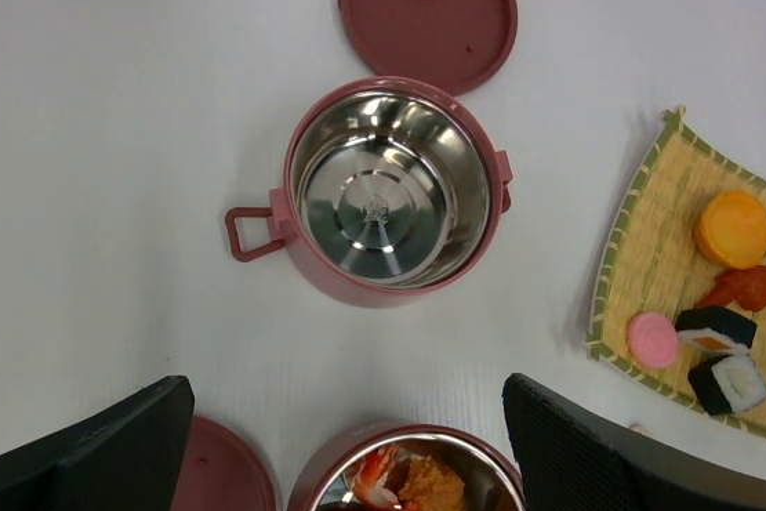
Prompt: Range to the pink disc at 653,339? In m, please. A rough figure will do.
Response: It's 0.42 m away.

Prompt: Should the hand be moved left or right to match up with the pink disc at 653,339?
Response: Pretty sure it's right.

